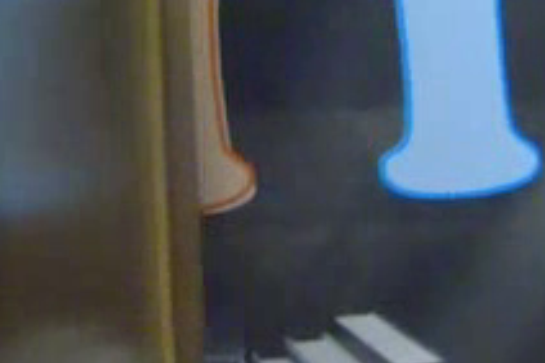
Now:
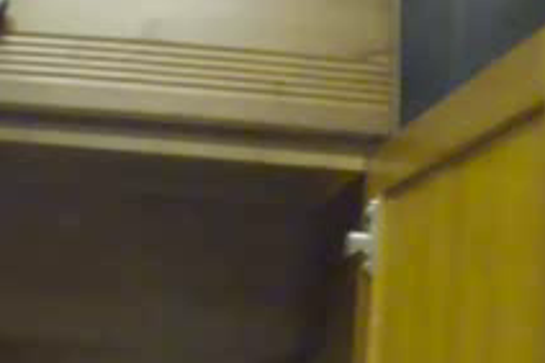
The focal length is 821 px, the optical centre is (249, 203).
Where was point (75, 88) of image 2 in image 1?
out of view
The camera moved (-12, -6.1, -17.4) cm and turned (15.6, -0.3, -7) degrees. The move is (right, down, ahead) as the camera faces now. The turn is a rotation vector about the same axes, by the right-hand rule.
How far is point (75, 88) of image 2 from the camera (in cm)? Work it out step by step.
Match in image 1: out of view, so can't triangulate
Depth by eye ≈ 54.9 cm
